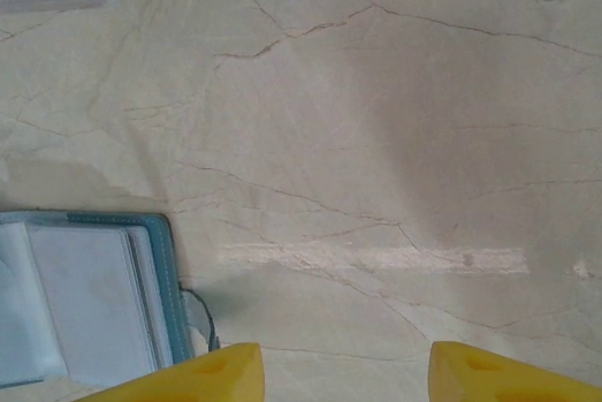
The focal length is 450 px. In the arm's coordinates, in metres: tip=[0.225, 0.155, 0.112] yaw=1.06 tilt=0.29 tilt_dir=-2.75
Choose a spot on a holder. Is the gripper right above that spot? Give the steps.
Holder: pixel (165, 286)
Where the gripper would land: (399, 211)
Offset right in the image ≈ -0.115 m
Offset up in the image ≈ -0.045 m
Image right, in the arm's axes = (cos(yaw), sin(yaw)) = (cos(1.06), sin(1.06)) = (0.489, 0.872)
Image up, in the arm's axes = (-sin(yaw), cos(yaw)) = (-0.872, 0.489)
Move = offset right · image right + offset up · image up = -0.115 · (0.489, 0.872) + (-0.045) · (-0.872, 0.489) = (-0.017, -0.122) m
Goal = tip + move = (0.225, 0.155) + (-0.017, -0.122) = (0.208, 0.033) m
Length of the move = √((-0.017)² + (-0.122)²) = 0.123 m
Lined up (within 0.02 m)? 0.123 ≥ 0.02, so no
